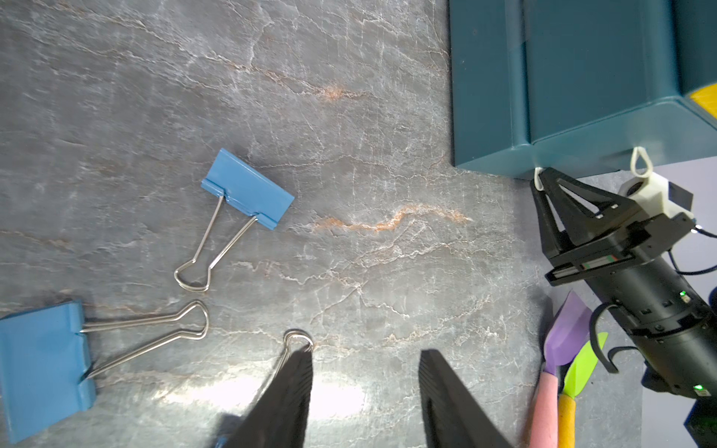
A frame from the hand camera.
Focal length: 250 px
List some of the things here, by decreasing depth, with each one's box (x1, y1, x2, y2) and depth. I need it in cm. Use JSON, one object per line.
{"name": "green spatula", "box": [558, 332, 608, 448], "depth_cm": 34.4}
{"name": "purple spatula", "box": [530, 291, 592, 448], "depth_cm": 32.2}
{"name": "teal box", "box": [449, 0, 717, 179], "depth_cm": 16.9}
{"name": "blue binder clip", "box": [174, 149, 294, 292], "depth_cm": 15.8}

